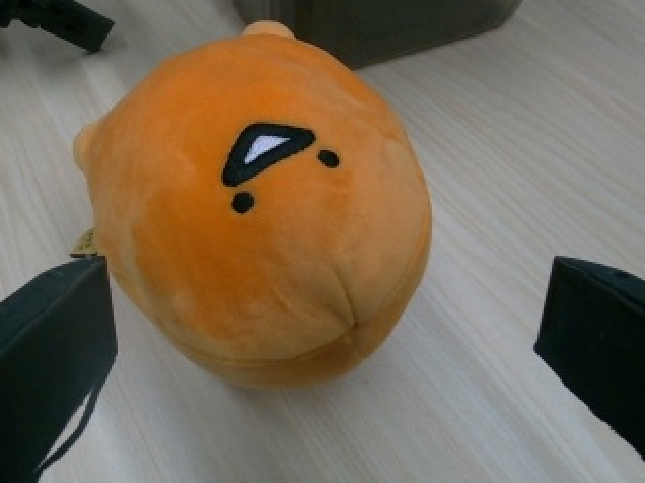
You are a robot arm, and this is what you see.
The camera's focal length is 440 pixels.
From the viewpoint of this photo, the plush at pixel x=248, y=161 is 12 centimeters away.
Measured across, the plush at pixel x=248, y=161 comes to 10 centimeters.
